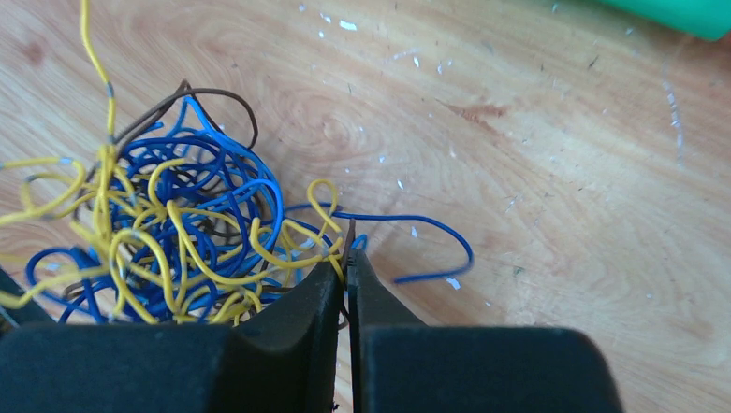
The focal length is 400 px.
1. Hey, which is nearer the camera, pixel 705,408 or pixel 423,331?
Pixel 423,331.
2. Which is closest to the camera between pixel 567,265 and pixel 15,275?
Pixel 567,265.
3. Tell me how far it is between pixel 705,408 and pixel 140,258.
0.213 m.
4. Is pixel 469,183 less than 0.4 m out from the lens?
Yes.
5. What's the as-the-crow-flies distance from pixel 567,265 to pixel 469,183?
0.049 m.
